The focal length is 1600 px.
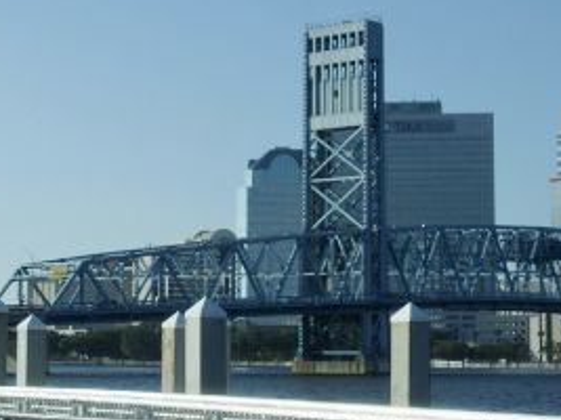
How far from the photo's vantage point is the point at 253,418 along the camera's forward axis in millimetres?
14832

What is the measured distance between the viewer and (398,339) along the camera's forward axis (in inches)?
785

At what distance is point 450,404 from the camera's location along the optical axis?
72.3 metres

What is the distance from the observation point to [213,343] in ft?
76.3

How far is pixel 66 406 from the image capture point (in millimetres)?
19052

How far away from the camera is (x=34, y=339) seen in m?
27.5

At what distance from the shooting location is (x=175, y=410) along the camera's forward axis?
1707 cm
